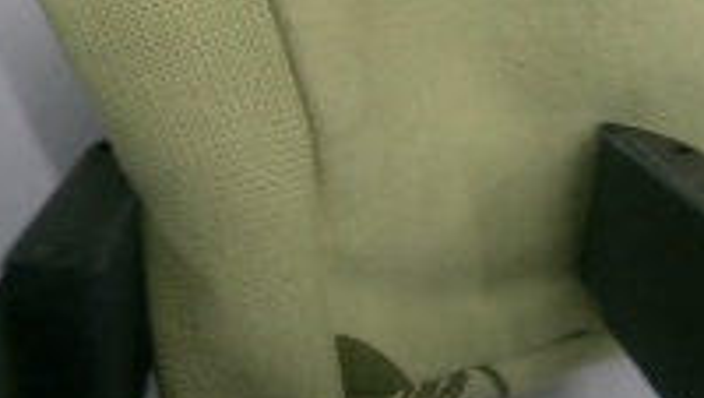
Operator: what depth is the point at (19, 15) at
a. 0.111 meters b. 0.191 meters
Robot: a
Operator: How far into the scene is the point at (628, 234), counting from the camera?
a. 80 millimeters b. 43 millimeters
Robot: a
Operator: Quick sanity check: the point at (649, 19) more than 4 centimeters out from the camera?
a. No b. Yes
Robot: b
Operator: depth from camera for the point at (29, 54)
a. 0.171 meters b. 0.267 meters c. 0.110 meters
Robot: c
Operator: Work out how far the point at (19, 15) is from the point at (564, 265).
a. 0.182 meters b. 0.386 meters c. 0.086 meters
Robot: c
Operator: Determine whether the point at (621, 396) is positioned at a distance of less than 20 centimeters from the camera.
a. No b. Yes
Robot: b
